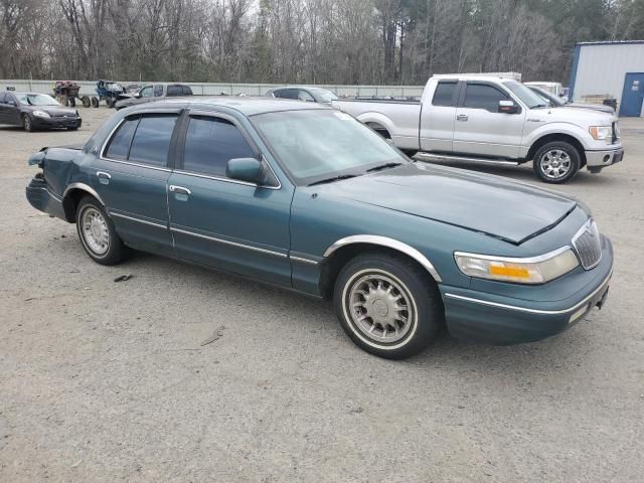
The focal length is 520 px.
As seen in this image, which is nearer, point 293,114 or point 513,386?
point 513,386

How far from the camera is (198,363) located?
340cm

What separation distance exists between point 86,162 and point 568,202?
428cm

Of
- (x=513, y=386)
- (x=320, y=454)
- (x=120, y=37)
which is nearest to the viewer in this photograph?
(x=320, y=454)

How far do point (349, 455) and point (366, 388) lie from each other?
589mm

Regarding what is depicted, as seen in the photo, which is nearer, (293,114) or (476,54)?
(293,114)

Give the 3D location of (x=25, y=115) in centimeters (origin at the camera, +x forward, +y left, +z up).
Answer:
(1816, 1039, 443)

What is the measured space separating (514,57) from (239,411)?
72.2m

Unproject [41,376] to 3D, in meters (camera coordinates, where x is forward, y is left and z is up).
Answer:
(3.25, 1.76, -0.85)

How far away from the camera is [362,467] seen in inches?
97.8

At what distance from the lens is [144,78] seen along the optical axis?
44.1m

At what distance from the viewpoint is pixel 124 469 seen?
8.13 ft

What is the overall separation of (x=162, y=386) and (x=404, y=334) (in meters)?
1.53

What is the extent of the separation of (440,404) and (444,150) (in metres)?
8.42

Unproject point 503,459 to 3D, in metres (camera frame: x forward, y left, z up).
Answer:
(2.53, -0.89, -1.07)

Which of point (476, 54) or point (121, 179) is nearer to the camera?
point (121, 179)

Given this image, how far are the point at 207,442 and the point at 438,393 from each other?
1.34m

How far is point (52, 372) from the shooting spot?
130 inches

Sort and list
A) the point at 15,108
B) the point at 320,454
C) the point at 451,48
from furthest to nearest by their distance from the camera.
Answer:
the point at 451,48
the point at 15,108
the point at 320,454

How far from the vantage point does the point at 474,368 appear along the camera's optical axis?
10.9 ft

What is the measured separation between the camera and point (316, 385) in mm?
3152

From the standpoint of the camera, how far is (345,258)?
3523 mm

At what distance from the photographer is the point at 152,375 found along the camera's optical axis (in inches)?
129
